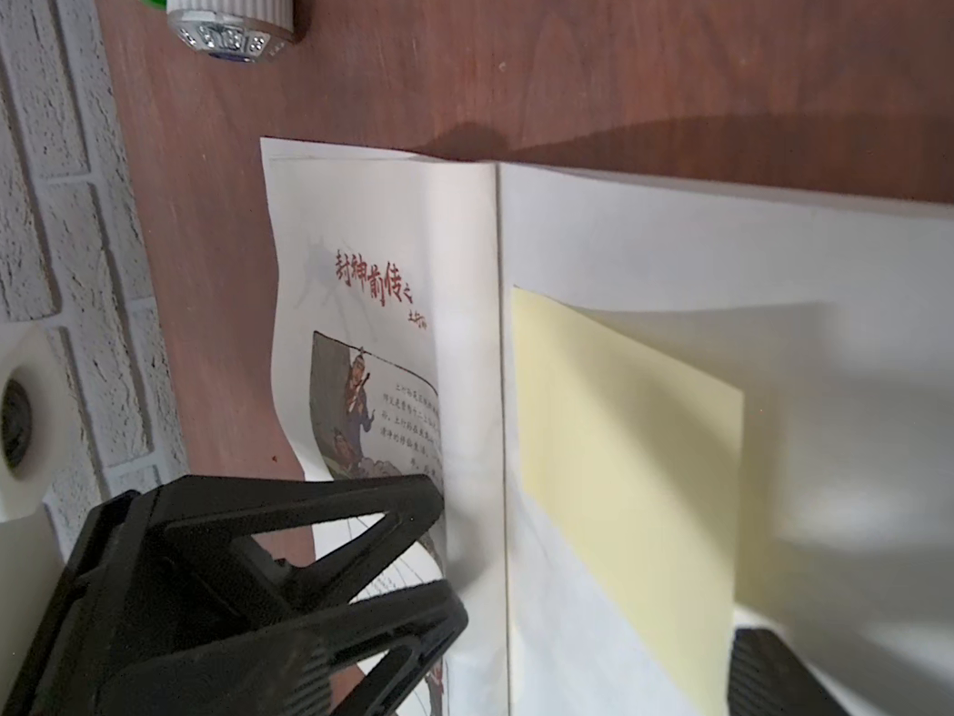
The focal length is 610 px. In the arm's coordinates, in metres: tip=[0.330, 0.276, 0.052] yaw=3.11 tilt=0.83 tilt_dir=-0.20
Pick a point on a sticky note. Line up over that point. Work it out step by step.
Sticky note: pixel (629, 428)
Where the gripper would land: (696, 544)
Offset right in the picture ≈ -0.017 m
Offset up in the picture ≈ 0.018 m
Picture right, in the arm's axes = (cos(yaw), sin(yaw)) = (cos(3.11), sin(3.11)) = (-1.000, 0.032)
Picture up, in the arm's axes = (-sin(yaw), cos(yaw)) = (-0.032, -1.000)
Move = offset right × picture right + offset up × picture up = -0.017 × (-1.000, 0.032) + 0.018 × (-0.032, -1.000) = (0.016, -0.019) m
Goal = tip + move = (0.330, 0.276) + (0.016, -0.019) = (0.346, 0.257) m
Distance to move = √(0.016² + (-0.019)²) = 0.025 m
Lined up already (within 0.02 m)? 0.025 ≥ 0.02, so no
